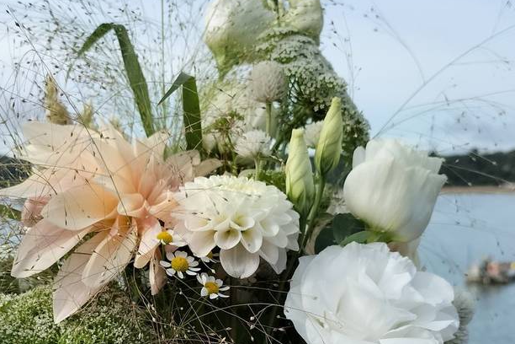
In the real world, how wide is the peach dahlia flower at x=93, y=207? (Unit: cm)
11.2 centimetres.

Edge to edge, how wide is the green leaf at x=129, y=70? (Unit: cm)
1.0 centimetres.

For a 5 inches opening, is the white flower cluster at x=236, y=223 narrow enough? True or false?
True.

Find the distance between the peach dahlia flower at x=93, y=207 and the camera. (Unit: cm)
51.7 centimetres.

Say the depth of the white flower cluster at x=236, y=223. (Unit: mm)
502 millimetres.

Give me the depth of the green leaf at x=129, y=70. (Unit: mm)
575 millimetres.

